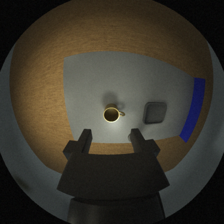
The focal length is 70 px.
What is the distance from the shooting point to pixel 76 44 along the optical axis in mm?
723

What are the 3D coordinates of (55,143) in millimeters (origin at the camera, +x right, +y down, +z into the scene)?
(-1545, 846, 1478)

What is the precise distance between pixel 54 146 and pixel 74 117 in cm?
201.0

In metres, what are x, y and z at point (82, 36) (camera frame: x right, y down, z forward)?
(-0.470, -1.206, 0.667)

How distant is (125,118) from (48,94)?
4.769 feet

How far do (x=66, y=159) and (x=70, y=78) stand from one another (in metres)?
2.633

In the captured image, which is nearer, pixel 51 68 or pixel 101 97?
pixel 101 97

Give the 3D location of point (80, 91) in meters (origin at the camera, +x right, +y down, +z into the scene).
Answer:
(-0.182, -0.121, 0.397)

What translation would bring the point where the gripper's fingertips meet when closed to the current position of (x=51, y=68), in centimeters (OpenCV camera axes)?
(-107.5, -81.4, 71.4)

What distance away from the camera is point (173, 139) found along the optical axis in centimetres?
148.9

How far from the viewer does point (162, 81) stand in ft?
1.223

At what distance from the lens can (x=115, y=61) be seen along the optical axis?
0.337 metres

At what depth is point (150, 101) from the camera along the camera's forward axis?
422mm

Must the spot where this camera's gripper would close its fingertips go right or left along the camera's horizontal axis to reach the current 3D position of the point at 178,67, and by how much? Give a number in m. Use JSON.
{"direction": "right", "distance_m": 1.310}

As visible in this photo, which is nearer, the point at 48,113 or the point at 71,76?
the point at 71,76

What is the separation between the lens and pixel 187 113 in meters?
0.463

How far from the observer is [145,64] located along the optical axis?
340 millimetres

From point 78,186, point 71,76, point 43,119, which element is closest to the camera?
point 78,186

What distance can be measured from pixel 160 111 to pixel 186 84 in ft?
1.210

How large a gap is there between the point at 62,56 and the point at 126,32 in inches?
43.56

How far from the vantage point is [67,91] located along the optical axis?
15.42 inches

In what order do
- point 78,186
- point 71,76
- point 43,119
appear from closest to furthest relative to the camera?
point 78,186
point 71,76
point 43,119

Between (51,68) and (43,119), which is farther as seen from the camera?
(43,119)

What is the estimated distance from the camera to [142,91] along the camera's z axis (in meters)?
0.400

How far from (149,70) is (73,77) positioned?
18.03 inches

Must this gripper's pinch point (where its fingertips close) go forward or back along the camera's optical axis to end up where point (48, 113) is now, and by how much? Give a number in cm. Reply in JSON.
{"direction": "forward", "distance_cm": 103.5}

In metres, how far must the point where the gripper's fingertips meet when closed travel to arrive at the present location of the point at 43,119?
1.942
